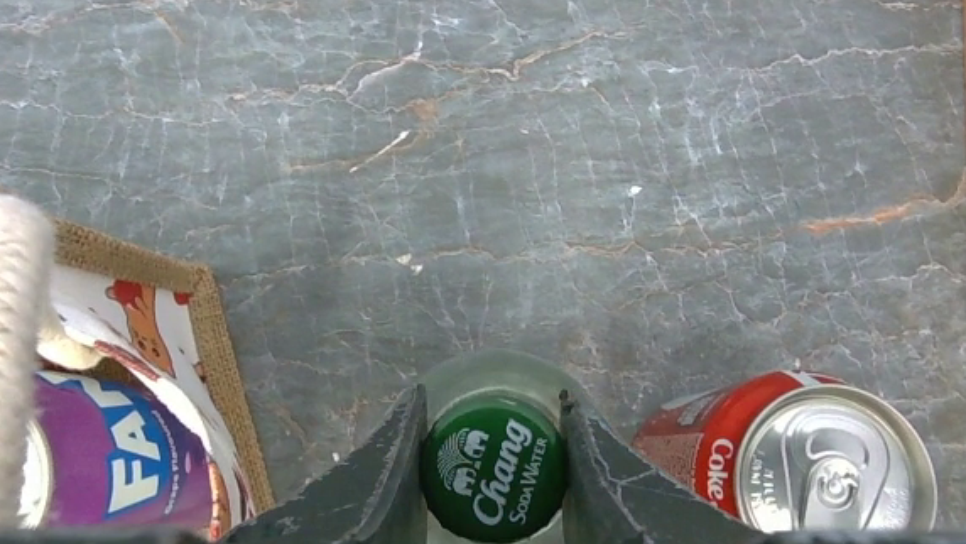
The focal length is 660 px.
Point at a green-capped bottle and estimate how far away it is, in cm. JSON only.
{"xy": [493, 460], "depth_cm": 11.6}
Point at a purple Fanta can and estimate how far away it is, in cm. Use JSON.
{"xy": [110, 460], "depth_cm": 18.4}
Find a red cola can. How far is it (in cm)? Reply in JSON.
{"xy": [789, 451], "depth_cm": 17.3}
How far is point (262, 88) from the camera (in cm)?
30.7
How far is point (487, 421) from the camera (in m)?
0.12
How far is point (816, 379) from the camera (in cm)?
18.3
